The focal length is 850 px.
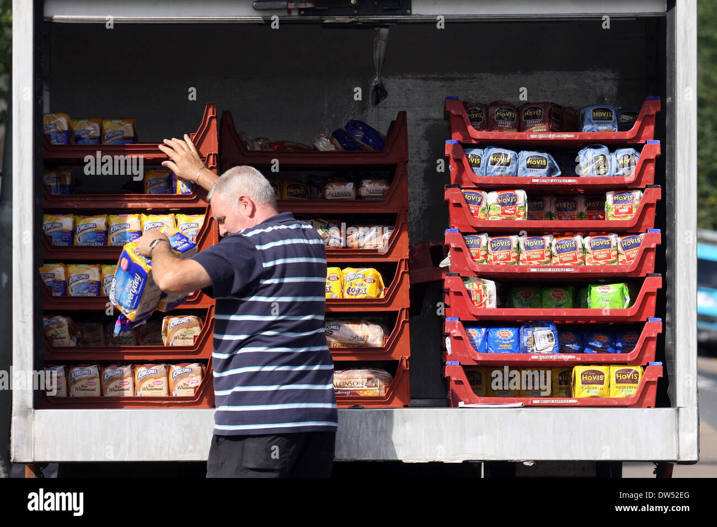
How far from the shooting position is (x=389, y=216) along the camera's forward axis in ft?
17.1

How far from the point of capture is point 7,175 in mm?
4250

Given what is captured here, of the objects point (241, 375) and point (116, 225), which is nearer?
point (241, 375)

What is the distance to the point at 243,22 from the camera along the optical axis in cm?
369

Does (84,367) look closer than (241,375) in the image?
No

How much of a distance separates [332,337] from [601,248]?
1418 mm

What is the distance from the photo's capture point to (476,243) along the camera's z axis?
4.20 m

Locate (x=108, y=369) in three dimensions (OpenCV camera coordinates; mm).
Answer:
(-1205, 509, 4105)

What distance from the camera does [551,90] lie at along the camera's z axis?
524cm

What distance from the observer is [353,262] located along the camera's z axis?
4484mm

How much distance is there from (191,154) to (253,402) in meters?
1.47

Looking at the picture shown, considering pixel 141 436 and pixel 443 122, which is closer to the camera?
pixel 141 436

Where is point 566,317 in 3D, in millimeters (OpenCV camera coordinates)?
(1008, 260, 4125)

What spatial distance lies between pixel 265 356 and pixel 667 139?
1963mm

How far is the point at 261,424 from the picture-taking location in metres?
3.10

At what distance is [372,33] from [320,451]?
2.82 metres

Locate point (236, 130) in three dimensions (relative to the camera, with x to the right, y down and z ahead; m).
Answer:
(-0.68, -0.74, 4.72)

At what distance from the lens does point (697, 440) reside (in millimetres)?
3559

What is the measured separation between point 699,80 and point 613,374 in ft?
87.7

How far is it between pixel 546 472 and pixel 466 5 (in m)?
2.20

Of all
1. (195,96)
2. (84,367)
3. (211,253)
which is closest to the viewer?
(211,253)

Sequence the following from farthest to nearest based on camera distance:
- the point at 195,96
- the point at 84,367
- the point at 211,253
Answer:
the point at 195,96 > the point at 84,367 > the point at 211,253

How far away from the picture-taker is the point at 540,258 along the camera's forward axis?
13.8 feet
